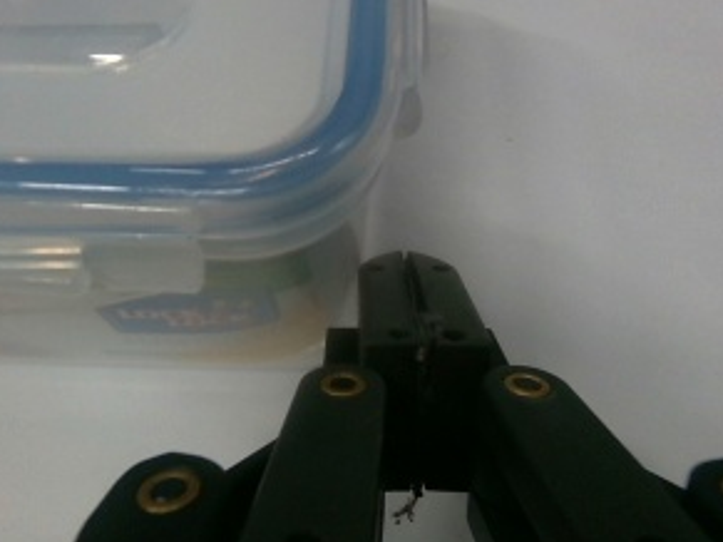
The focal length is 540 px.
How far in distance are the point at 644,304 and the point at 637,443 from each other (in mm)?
33

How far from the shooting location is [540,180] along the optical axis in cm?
14.4

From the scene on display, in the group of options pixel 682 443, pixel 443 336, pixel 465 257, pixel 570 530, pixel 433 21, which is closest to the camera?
pixel 570 530

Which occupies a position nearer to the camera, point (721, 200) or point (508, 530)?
point (508, 530)

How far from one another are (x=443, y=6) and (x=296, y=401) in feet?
0.527

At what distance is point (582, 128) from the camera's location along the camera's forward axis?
154mm

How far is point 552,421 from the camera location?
2.54 inches

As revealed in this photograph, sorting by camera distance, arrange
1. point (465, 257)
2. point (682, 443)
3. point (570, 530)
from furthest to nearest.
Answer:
point (465, 257) → point (682, 443) → point (570, 530)

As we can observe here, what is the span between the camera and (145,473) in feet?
0.191

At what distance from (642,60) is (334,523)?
0.562ft

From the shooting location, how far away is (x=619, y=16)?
0.178 meters

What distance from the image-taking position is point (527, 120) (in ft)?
0.510

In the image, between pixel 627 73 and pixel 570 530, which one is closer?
pixel 570 530

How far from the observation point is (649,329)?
122 millimetres

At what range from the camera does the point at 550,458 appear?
58 mm

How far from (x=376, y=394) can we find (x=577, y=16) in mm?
163

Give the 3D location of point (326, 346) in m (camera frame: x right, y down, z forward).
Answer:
(-0.005, 0.012, 0.084)

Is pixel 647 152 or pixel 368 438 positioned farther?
pixel 647 152

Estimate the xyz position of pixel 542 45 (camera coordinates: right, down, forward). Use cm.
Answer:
(5.7, -7.1, 17.2)

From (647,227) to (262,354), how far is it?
0.100 meters

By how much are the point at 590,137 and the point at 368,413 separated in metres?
0.120

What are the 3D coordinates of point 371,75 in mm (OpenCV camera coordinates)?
(1, -30, 83)

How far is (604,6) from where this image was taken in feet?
0.594
